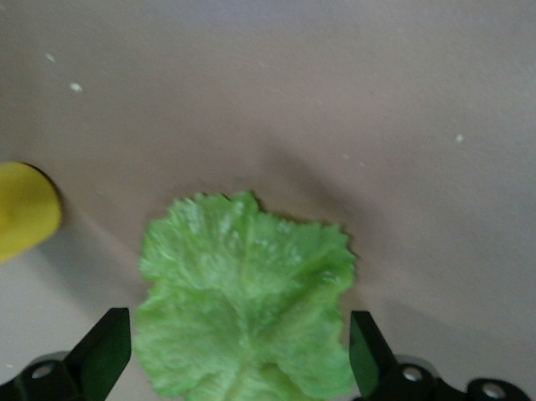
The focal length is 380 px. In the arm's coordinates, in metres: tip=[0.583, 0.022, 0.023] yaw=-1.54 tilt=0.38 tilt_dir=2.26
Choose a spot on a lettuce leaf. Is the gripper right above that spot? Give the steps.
Lettuce leaf: pixel (244, 301)
Spot straight below the gripper: (251, 302)
Gap right in the picture ~ -0.003 m
Gap up in the picture ~ 0.000 m
Picture right, in the arm's axes = (cos(yaw), sin(yaw)) = (cos(-1.54), sin(-1.54)) = (0.031, -1.000)
Picture up, in the arm's axes = (-sin(yaw), cos(yaw)) = (1.000, 0.031)
Move = gap right * picture right + gap up * picture up = -0.003 * (0.031, -1.000) + 0.000 * (1.000, 0.031) = (0.000, 0.003) m
New position = tip + move = (0.583, 0.022) + (0.000, 0.003) = (0.583, 0.025) m
Distance to move = sqrt(0.000**2 + 0.003**2) = 0.003 m
Lined up (within 0.02 m)? 0.003 < 0.02, so yes
